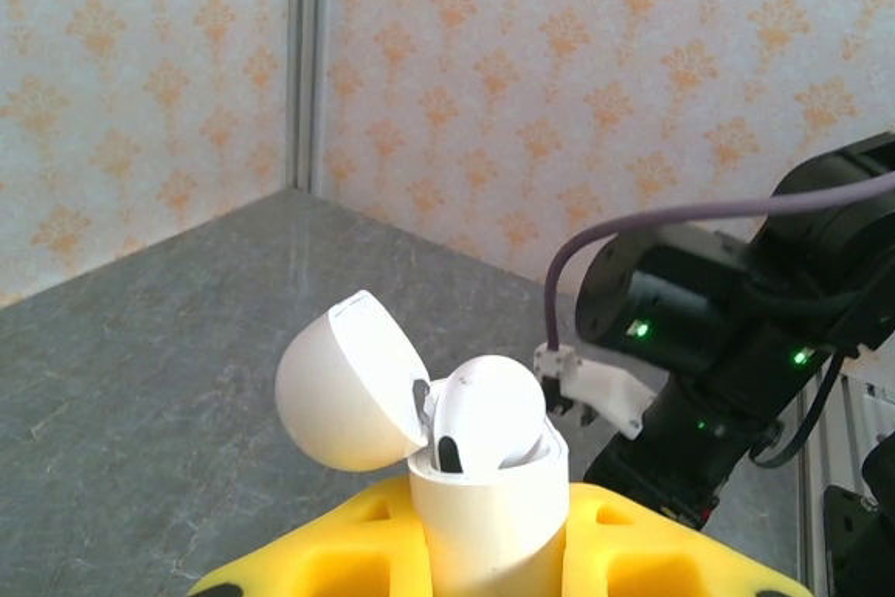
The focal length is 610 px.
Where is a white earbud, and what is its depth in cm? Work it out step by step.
Position in the image: (487, 425)
Edge pixels: (433, 415), (545, 415)
Size in the image = 545 − 433 = 112 px
Physical size ≈ 1.5 cm
Distance from the camera = focal length × physical size / size in the image = 610 × 1.5 / 112 = 8.2 cm
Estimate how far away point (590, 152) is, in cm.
72.7
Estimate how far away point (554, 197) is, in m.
0.77
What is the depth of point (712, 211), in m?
0.28
